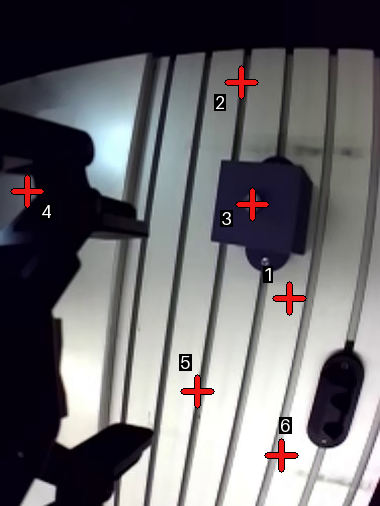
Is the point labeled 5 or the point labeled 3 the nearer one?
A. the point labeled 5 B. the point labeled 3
B
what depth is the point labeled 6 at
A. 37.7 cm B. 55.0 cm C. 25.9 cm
A
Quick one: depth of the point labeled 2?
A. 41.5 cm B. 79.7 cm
A
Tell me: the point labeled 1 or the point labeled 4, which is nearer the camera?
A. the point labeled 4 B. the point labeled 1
B
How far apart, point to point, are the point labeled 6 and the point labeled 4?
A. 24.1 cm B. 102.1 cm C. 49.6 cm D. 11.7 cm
C
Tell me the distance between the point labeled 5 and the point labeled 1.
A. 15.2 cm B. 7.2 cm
A
